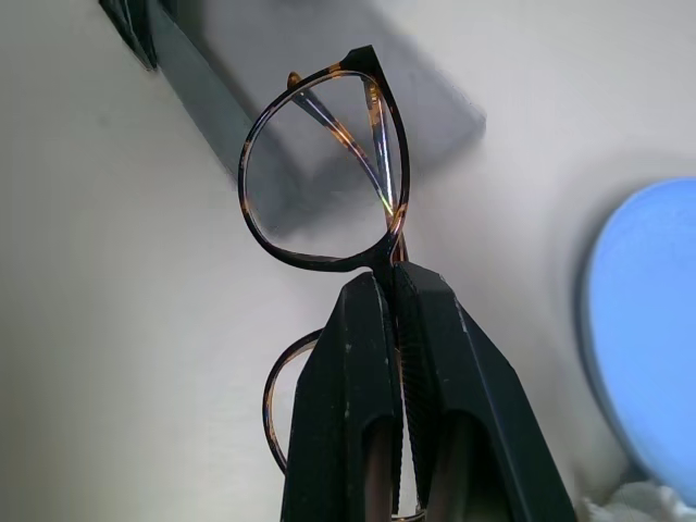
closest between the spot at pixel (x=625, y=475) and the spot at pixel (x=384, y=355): the spot at pixel (x=384, y=355)
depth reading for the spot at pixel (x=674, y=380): 22.1 centimeters
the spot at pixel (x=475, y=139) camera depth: 24.8 centimeters
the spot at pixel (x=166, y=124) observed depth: 20.8 centimeters
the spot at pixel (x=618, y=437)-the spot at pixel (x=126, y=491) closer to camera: the spot at pixel (x=126, y=491)
